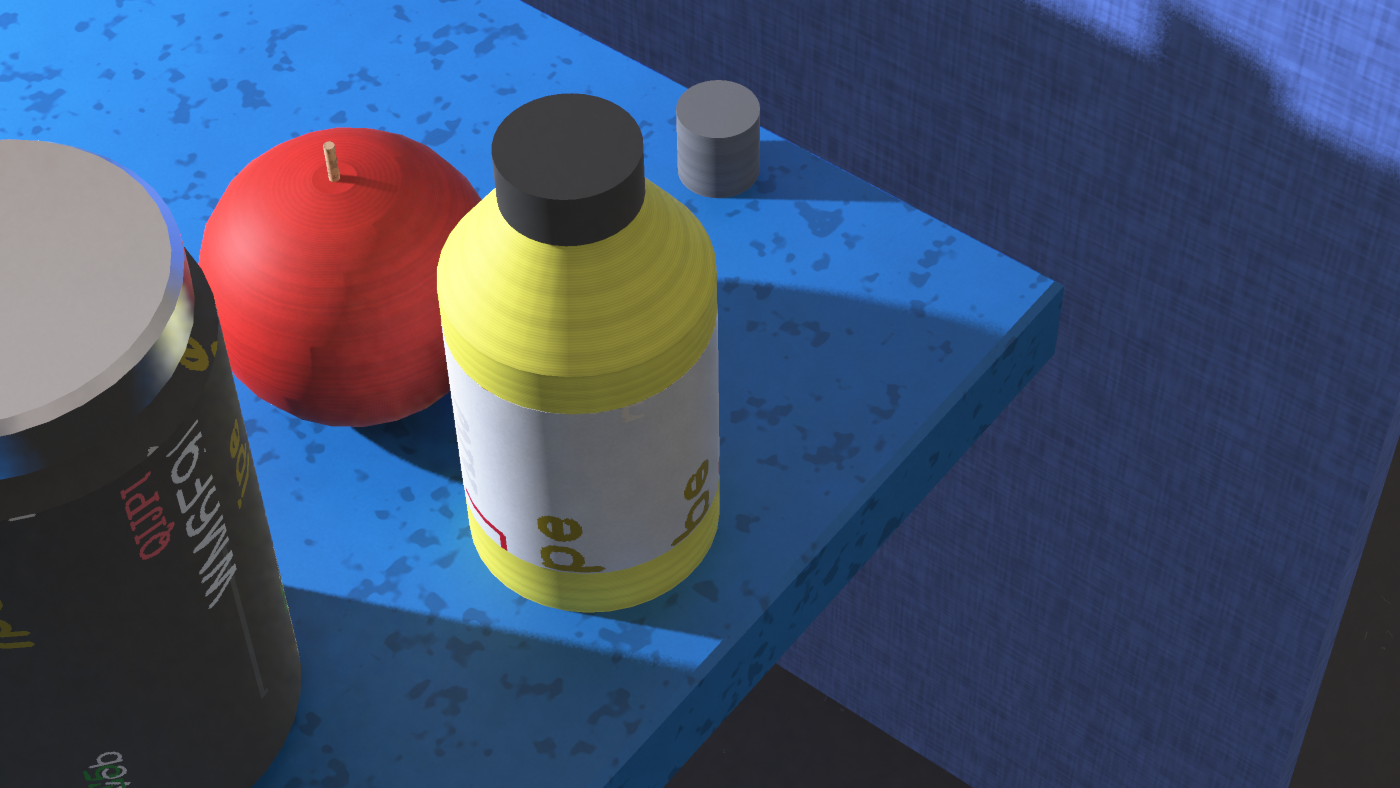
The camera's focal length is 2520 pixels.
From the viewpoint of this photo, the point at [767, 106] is 45.4 in away.
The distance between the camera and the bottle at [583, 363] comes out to 19.8 in.
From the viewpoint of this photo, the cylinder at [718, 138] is 25.0 in away.
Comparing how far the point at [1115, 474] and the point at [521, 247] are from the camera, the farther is the point at [1115, 474].
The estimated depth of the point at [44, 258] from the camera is 17.6 in.
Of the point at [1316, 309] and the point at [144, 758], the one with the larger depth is the point at [1316, 309].
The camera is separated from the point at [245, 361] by 22.5 in.
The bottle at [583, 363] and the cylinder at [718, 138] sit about 5.7 in from each other.
